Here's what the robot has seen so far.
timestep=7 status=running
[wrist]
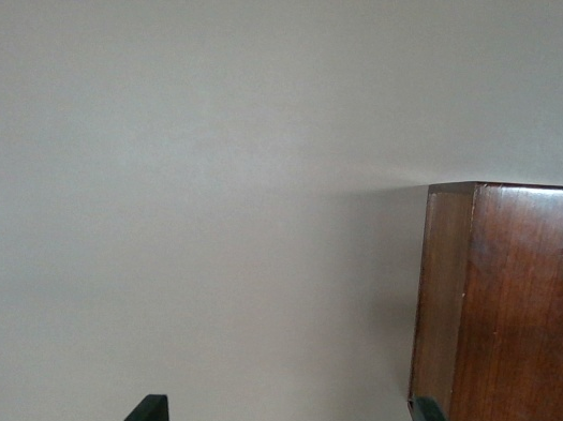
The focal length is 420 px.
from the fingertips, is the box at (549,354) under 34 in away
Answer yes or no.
yes

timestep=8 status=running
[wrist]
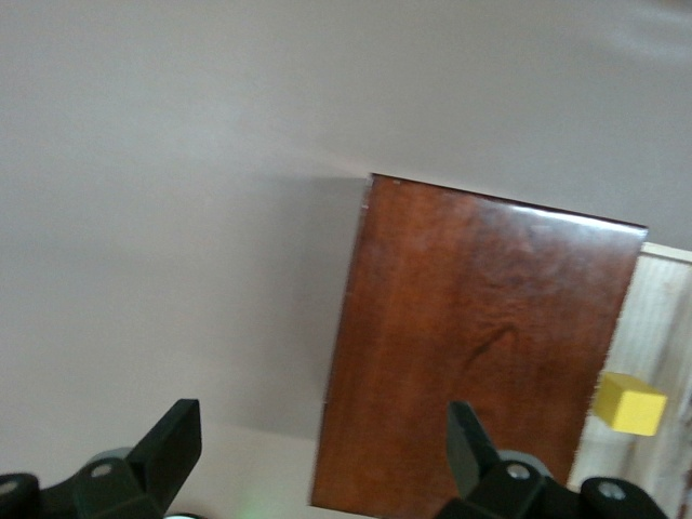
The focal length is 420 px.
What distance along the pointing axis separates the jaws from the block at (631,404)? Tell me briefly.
11.0 in from the fingertips.

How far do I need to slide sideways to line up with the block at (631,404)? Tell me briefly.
It comes to 12.5 in right.

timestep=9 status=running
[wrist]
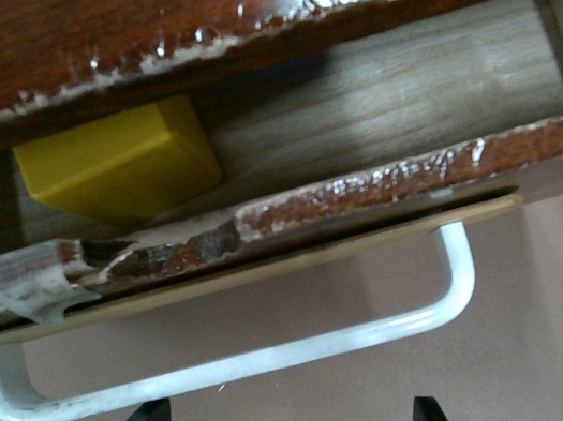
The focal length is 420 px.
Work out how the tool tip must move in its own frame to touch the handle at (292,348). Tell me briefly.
Travel 0.1 in right, 1.4 in up and 1.0 in back.

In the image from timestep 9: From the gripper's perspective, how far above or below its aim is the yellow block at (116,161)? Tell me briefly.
3.7 in up in the tool frame.

